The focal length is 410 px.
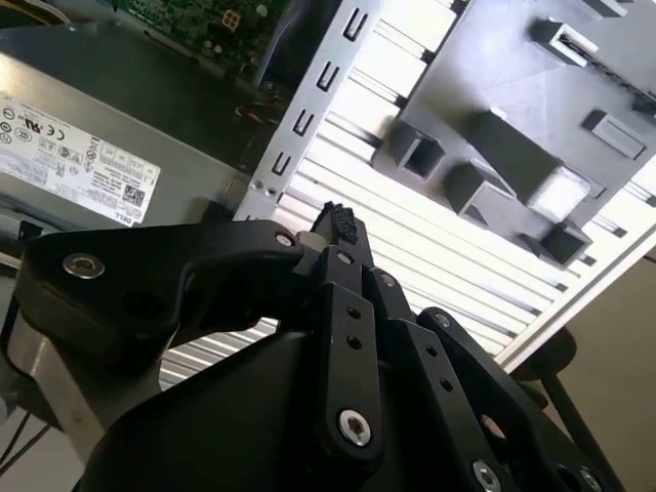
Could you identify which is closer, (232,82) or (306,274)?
(306,274)

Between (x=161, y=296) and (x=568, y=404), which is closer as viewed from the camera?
(x=161, y=296)

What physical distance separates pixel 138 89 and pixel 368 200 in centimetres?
22.1

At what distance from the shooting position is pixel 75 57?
21.3 centimetres

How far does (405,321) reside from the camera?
99 millimetres

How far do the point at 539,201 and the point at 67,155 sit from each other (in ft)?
0.836

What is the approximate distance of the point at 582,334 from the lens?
1.600m

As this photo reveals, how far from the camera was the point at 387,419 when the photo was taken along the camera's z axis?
0.251ft

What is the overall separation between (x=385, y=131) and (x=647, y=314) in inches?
67.84

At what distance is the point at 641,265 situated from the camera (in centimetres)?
142.2

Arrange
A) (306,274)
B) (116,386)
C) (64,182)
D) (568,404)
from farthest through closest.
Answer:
(568,404)
(64,182)
(306,274)
(116,386)

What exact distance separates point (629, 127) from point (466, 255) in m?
0.175

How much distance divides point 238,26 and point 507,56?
0.682 ft

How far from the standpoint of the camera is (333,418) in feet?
0.202

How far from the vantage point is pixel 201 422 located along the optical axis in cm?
5.9

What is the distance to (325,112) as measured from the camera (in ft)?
0.580

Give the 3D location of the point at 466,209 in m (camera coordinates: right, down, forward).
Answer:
(0.124, -0.032, 0.359)

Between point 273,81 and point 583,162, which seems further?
point 583,162

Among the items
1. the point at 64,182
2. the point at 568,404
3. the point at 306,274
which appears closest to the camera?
the point at 306,274

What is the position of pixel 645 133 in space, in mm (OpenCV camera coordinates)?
(271, -95, 341)

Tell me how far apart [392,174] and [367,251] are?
245 millimetres

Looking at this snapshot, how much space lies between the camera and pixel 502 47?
1.019ft

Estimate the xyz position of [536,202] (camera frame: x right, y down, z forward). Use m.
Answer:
(0.119, -0.024, 0.228)
